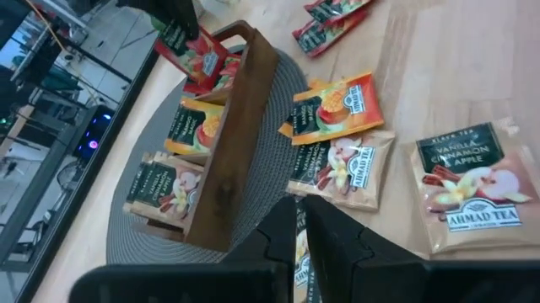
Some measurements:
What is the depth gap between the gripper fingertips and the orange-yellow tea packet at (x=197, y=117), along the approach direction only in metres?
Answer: Looks like 0.211 meters.
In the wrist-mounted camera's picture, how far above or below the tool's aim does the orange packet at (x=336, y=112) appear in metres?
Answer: Moving 0.009 meters up aligns it.
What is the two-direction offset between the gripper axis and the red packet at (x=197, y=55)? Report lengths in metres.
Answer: Move the gripper 0.096 meters to the left and 0.055 meters up.
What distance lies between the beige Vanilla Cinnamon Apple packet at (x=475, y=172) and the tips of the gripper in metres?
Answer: Something like 0.124 meters.
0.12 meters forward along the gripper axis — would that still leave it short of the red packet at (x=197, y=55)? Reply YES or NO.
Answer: YES.
